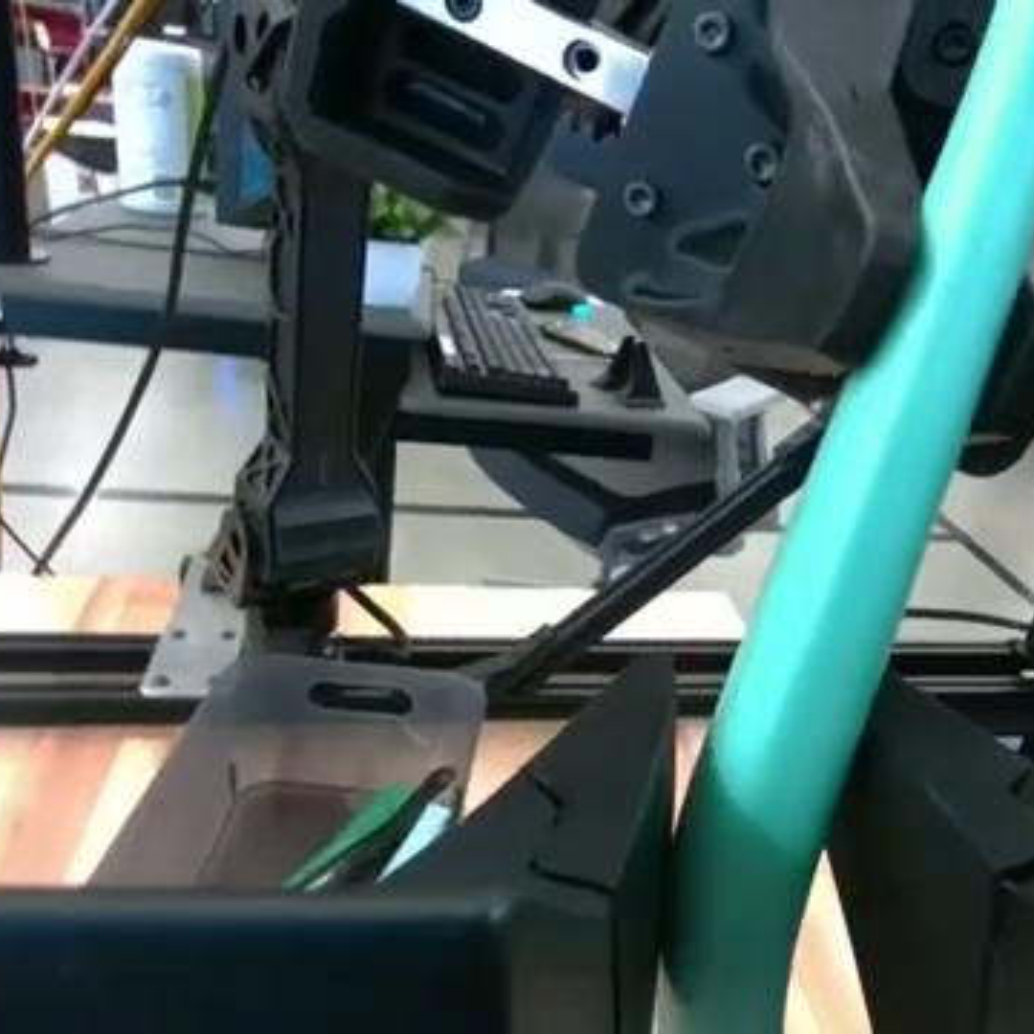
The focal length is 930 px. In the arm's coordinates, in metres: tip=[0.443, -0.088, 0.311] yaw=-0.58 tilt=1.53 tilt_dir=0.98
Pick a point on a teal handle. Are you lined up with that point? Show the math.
Teal handle: pixel (863, 432)
Going straight down, the gripper lands at: (743, 687)
Offset right in the image ≈ 0.003 m
Offset up in the image ≈ -0.015 m, after correcting for the viewing angle (in raw pixels, the point is above the landing spot)
Image right, in the arm's axes = (cos(yaw), sin(yaw)) = (cos(-0.58), sin(-0.58)) = (0.836, -0.548)
Image up, in the arm's axes = (-sin(yaw), cos(yaw)) = (0.548, 0.836)
Move = offset right * image right + offset up * image up = 0.003 * (0.836, -0.548) + (-0.015) * (0.548, 0.836) = (-0.006, -0.014) m
Target = tip + move = (0.443, -0.088) + (-0.006, -0.014) = (0.437, -0.102) m
Distance to move = sqrt((-0.006)^2 + (-0.014)^2) = 0.015 m
Lined up (within 0.02 m)? 0.015 < 0.02, so yes
